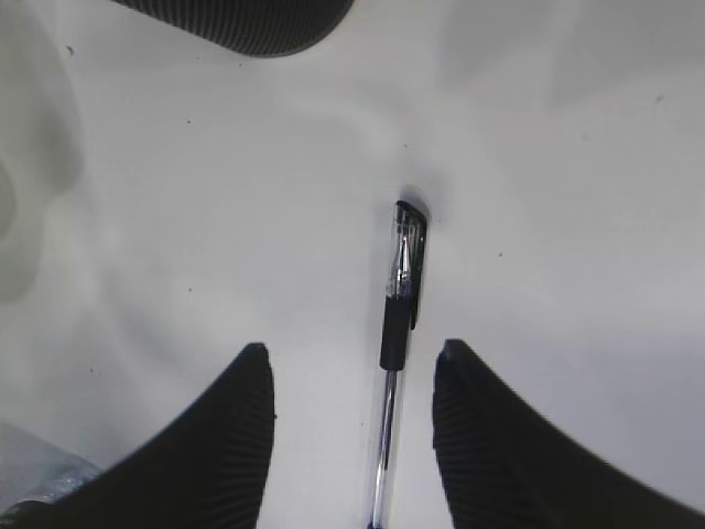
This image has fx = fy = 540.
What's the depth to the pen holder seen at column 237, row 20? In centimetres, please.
The depth is 16.1 centimetres.
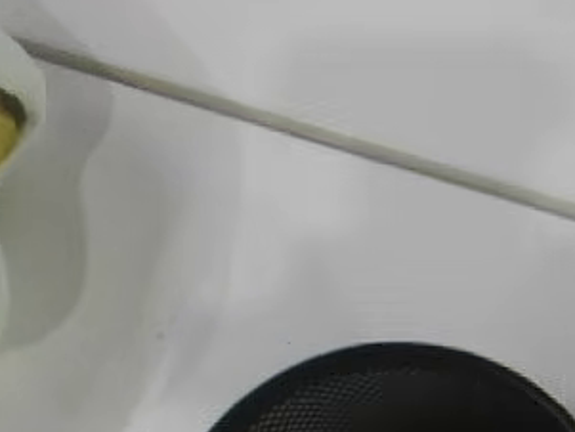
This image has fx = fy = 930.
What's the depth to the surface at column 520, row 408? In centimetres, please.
The depth is 16.3 centimetres.
